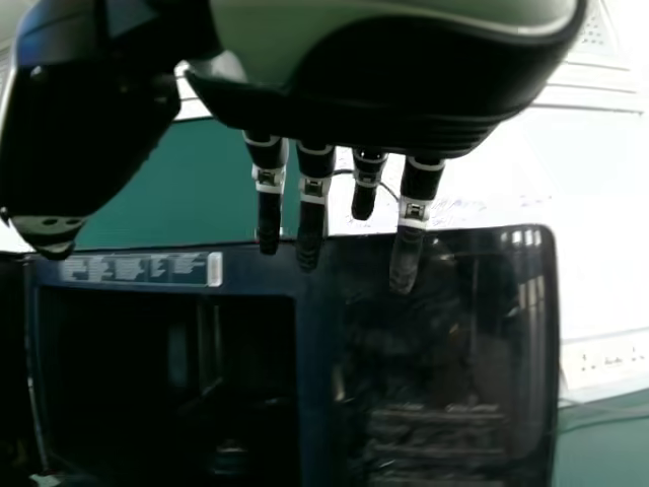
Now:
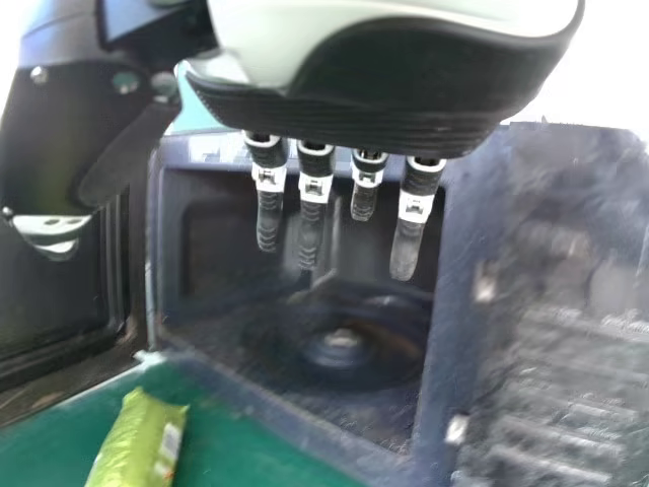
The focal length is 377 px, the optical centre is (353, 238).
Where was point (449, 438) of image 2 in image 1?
out of view
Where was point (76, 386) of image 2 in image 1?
out of view
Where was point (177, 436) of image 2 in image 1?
out of view
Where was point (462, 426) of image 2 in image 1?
out of view
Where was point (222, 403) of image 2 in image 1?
out of view
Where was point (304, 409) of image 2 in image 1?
out of view
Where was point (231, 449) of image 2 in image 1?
out of view
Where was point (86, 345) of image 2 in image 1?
out of view
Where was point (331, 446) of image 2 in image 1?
out of view
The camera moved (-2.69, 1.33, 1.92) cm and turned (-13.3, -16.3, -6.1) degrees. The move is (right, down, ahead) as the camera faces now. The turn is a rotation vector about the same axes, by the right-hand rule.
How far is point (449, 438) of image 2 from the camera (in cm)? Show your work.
In image 1: out of view, so can't triangulate
Depth ≈ 20.7 cm
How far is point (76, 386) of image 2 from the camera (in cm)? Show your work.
In image 1: out of view, so can't triangulate
Depth ≈ 29.5 cm
